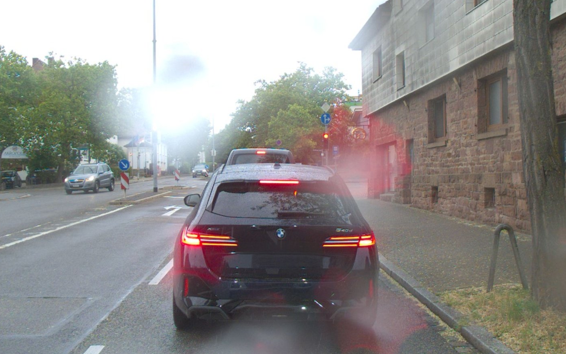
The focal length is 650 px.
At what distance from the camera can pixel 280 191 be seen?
17.5 ft

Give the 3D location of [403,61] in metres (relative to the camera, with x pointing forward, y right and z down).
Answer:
(21.56, 3.98, -3.66)

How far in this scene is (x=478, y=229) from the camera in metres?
13.5

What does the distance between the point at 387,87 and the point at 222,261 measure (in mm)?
18510

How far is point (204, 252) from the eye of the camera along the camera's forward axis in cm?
529

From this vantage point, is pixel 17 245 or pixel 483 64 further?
pixel 483 64

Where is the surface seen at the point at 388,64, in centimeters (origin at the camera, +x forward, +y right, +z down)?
(2291, 370, -379)

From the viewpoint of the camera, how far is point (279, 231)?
5286 millimetres

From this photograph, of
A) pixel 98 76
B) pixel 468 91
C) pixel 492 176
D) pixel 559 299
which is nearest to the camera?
pixel 559 299

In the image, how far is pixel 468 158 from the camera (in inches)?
628

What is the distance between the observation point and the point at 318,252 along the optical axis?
5325mm

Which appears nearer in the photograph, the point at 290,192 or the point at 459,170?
the point at 290,192

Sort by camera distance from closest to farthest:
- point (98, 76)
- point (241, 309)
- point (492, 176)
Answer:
point (241, 309) → point (492, 176) → point (98, 76)

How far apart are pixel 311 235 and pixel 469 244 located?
6936mm

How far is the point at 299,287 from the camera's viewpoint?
206 inches

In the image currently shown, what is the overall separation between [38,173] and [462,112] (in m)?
48.0

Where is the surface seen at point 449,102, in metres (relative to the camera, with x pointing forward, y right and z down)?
(17.27, 4.42, -1.89)

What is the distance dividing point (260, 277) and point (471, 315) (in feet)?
7.32

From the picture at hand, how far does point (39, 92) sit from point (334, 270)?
5751 centimetres

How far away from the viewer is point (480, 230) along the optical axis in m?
13.2

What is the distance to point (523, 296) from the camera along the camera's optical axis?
6686mm

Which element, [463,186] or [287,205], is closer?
[287,205]

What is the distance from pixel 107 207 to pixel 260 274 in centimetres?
1765
